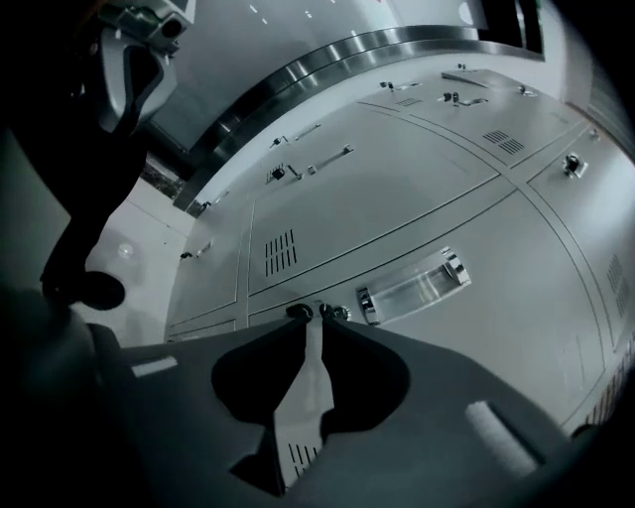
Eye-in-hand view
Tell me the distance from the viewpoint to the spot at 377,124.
approx. 28.7 cm
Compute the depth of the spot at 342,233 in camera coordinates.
approx. 19.6 cm
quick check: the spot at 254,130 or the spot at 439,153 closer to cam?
the spot at 439,153
